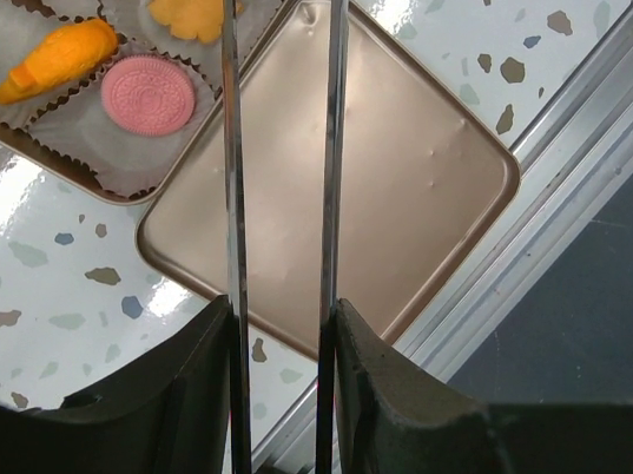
In this image, the depth of point [39, 231] is roughly 25 centimeters.
In this image, the depth of point [145, 251] is roughly 27 centimeters.
In this image, the depth of point [424, 133] is roughly 29 centimeters.
In this image, the depth of point [586, 176] is roughly 33 centimeters.
In this image, the depth of point [290, 400] is roughly 33 centimeters.
In this image, the depth of point [133, 331] is roughly 29 centimeters.
Looking through the camera, point [303, 221] is about 29 centimeters away.
The estimated distance from point [424, 133] to point [586, 176] is 13 centimeters.
